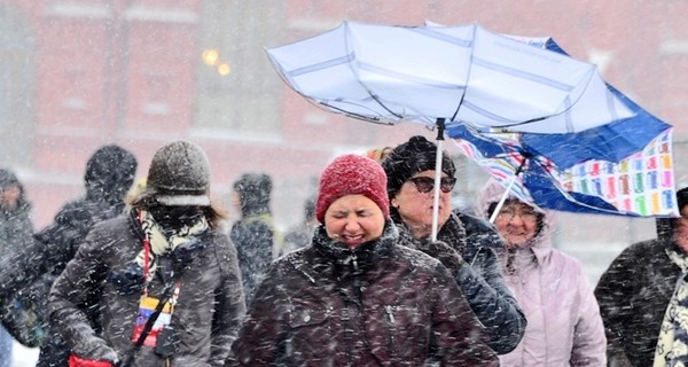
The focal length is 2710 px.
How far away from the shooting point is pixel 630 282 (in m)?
10.1

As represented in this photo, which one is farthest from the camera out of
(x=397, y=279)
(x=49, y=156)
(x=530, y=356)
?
(x=49, y=156)

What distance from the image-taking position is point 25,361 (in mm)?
18642

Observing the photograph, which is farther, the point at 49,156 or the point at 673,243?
the point at 49,156

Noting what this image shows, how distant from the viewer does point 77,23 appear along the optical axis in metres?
57.2

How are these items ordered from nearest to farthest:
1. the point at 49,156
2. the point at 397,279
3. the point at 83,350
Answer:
1. the point at 397,279
2. the point at 83,350
3. the point at 49,156

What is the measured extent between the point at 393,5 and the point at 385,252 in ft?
177

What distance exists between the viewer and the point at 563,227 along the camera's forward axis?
44.3 meters

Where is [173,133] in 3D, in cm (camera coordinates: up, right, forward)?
(104, -355, 5648)

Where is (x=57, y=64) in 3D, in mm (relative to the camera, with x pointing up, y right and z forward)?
(2495, -6015, 56879)

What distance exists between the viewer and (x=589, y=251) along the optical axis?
1759 inches

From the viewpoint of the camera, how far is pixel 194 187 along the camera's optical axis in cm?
806

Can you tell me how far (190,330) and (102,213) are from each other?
242 cm

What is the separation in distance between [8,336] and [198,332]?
17.9 feet

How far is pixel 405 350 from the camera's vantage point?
6008 millimetres

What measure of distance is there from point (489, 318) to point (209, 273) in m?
1.07

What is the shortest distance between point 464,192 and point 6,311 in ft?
29.1

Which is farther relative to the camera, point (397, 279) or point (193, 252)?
point (193, 252)

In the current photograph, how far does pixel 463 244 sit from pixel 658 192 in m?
1.80

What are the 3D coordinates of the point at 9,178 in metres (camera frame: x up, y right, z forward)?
(0.03, -1.68, 13.59)

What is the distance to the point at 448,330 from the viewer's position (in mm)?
6093

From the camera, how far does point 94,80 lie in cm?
5666

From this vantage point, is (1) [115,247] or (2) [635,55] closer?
(1) [115,247]
